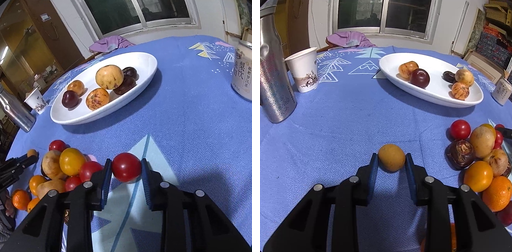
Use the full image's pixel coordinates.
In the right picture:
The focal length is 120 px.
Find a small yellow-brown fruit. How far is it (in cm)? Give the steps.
Position in the image: (391, 158)
Opposite edges: (383, 145), (400, 168)
Span in the image = √((400 − 383)² + (168 − 145)²) = 29 px
True span ≈ 2.9 cm
Depth = focal length × true span / span in the image = 120 × 2.9 / 29 = 12.0 cm
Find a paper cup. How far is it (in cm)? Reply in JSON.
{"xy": [303, 72], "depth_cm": 16.4}
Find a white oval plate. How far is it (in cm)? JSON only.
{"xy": [437, 64], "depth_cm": 31.8}
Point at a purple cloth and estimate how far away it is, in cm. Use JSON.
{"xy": [350, 39], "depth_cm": 73.9}
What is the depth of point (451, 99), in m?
0.160
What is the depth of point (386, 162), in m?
0.112
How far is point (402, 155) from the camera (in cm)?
11.4
